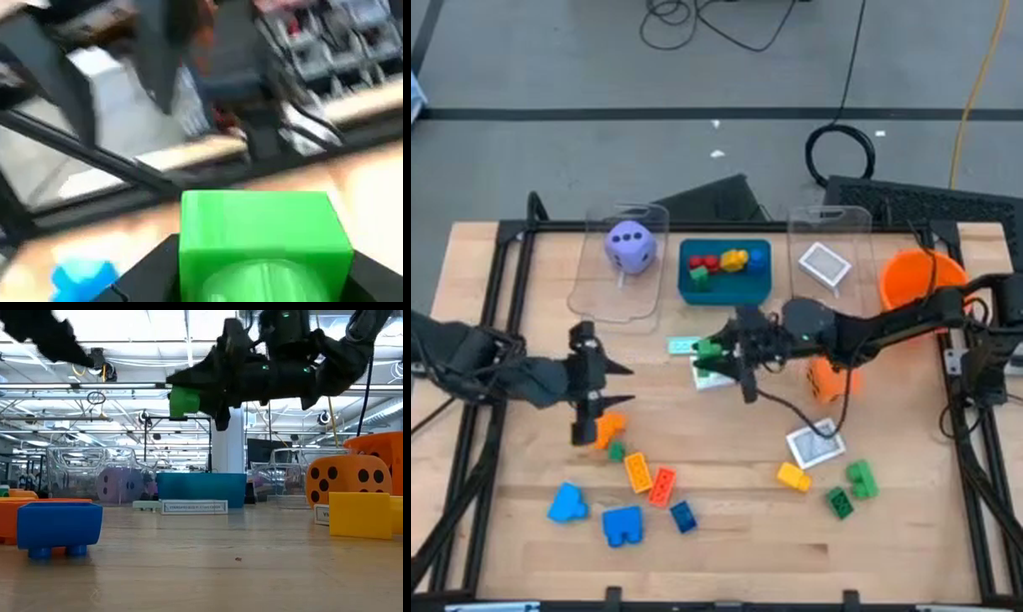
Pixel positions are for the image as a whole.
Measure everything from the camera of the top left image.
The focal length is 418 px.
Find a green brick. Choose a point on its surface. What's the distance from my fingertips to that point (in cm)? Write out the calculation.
Where the fingertips would meet: at (245, 248), depth ≈ 10.9 cm
Green brick: at (264, 289), depth ≈ 6.8 cm
Forward = object depth - fingertip depth = 6.8 - 10.9 = -4.1 cm
Right of the fingertips ≈ -0.1 cm
Down from the fingertips ≈ 0.0 cm
Straight-line distance = sqrt(forward^2 + right^2 + down^2) = sqrt((-4.1)^2 + (-0.1)^2 + 0.0^2) = 4.1 cm
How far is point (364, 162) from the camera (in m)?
0.467
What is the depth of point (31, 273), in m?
0.505
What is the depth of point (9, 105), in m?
0.267
